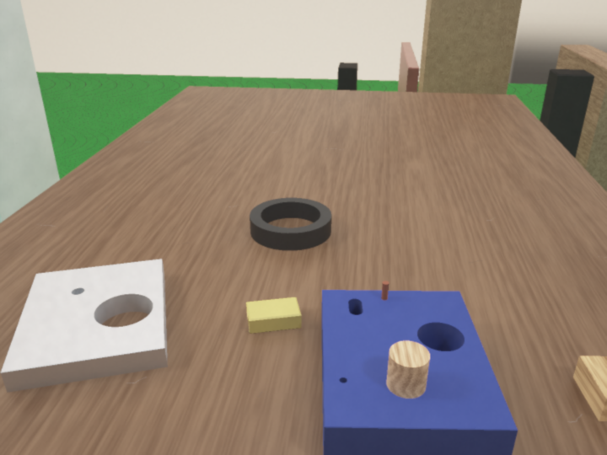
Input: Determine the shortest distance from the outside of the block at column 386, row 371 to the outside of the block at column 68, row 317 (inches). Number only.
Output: 5.3
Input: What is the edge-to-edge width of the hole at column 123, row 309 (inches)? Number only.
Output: 2.1
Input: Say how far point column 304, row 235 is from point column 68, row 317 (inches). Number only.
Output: 10.8
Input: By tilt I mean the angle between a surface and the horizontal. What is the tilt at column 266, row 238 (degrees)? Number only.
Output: 90
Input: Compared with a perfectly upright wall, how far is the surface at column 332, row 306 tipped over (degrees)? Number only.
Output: 90
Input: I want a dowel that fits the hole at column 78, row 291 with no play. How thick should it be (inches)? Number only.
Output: 0.5
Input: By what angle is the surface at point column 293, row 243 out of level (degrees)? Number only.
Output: 90
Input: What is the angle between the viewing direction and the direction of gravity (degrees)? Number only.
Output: 63
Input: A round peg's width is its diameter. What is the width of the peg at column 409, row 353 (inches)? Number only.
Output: 1.1
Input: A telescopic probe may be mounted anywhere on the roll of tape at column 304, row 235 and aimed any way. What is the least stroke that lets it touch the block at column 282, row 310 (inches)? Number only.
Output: 4.8
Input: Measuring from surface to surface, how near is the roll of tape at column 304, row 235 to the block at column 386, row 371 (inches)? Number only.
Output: 5.7
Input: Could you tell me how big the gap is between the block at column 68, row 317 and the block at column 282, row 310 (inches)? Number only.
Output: 3.0
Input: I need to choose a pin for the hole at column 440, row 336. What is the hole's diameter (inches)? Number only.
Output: 1.5
